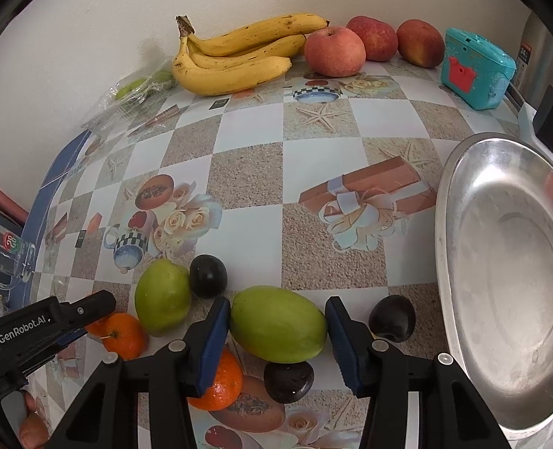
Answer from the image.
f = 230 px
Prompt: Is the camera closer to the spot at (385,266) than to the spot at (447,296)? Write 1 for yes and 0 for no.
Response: 0

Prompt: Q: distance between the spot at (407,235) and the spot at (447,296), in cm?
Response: 5.6

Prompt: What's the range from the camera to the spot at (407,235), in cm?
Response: 13.3

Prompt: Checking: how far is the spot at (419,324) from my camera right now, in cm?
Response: 10.8

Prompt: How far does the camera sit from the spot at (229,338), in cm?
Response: 13.1

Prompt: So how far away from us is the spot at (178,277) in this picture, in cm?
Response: 12.8

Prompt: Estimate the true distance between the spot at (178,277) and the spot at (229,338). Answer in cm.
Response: 5.0

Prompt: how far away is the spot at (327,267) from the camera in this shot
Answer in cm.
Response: 13.8

